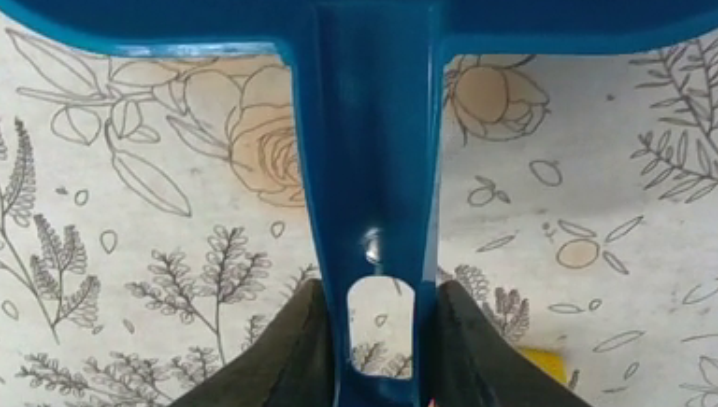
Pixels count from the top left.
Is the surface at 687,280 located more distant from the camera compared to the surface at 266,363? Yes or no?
Yes.
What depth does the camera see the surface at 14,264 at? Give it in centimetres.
18.2 centimeters.
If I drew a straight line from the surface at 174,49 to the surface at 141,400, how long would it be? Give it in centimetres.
13.7 centimeters.
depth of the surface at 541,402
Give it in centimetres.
8.7 centimeters.
